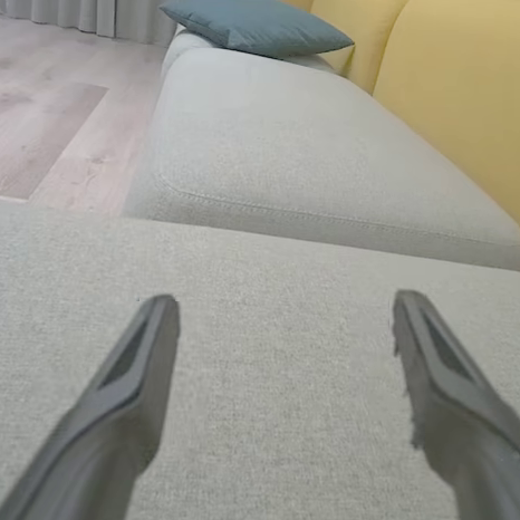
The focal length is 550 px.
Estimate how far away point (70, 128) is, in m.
1.751
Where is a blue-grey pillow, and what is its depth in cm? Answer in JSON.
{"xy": [254, 25], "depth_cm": 163.7}
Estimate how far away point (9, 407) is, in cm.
25.4
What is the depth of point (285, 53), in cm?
170.3
